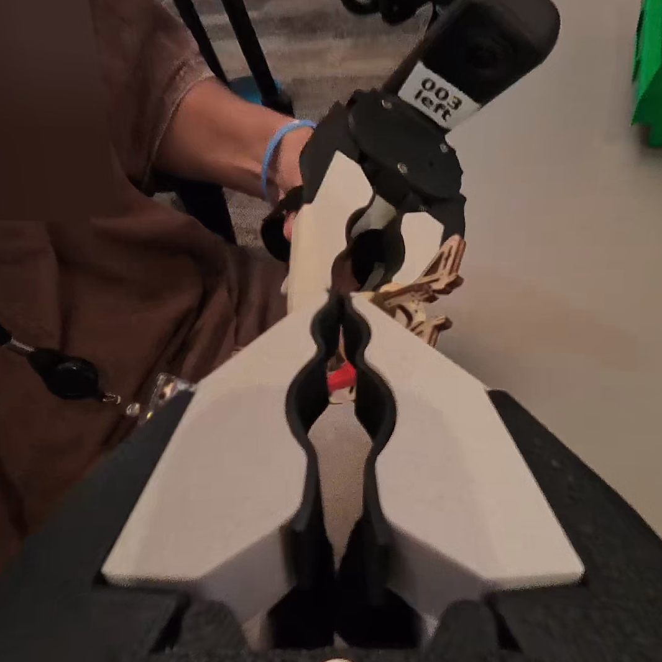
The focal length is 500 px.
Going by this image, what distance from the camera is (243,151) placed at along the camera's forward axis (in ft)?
1.35

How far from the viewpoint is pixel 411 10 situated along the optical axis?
3.833 ft

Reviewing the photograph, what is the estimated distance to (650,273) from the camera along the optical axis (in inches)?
14.27

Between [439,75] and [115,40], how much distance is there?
0.869 feet

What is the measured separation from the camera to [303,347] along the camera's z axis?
109 mm

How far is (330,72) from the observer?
1800 millimetres

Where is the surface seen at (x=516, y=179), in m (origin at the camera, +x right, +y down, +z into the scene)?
(0.168, -0.135, 0.449)

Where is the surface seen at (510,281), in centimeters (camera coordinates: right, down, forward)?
(14.3, -3.8, 39.2)

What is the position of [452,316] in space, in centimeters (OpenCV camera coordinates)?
(9.5, -1.1, 38.8)

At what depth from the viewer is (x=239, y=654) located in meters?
0.05

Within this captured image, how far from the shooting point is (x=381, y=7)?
44.85 inches

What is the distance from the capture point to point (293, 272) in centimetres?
21.5

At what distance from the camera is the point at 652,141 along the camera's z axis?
0.42 m
